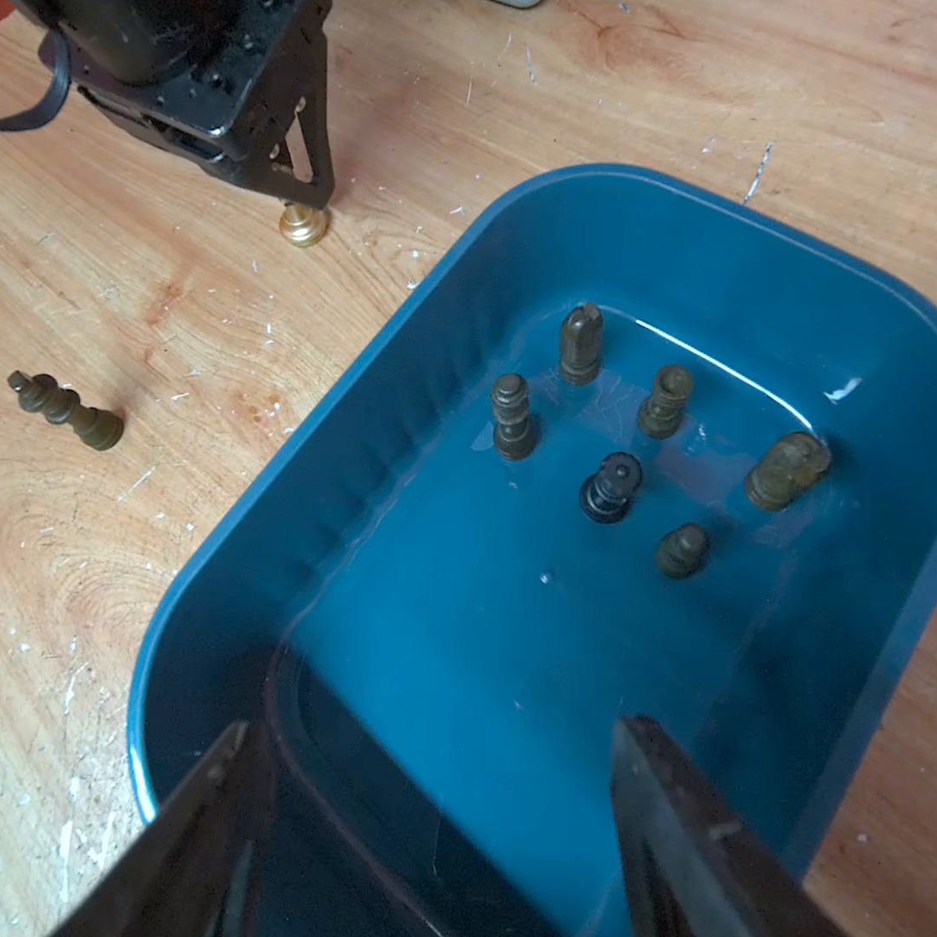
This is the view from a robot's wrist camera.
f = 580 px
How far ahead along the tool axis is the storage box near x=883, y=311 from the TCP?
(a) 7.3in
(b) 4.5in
(b)
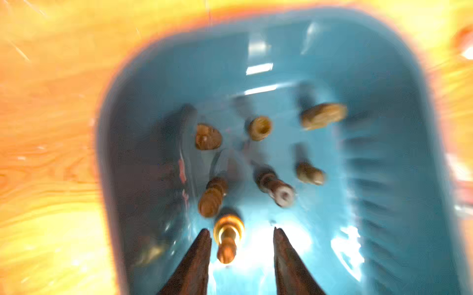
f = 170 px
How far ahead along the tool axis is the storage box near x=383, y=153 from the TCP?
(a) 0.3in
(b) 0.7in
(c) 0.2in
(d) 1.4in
(d)
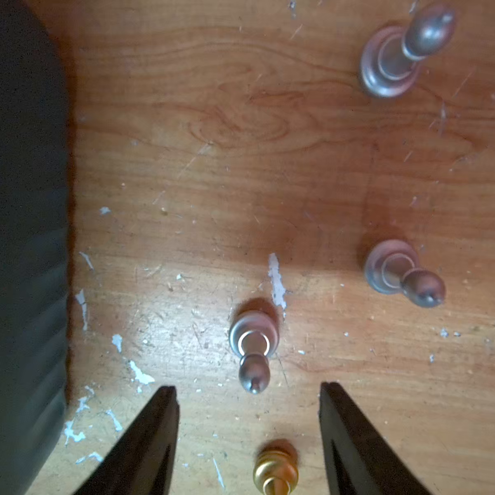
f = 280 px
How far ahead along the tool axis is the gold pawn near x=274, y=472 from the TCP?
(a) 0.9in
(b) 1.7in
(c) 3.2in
(a)
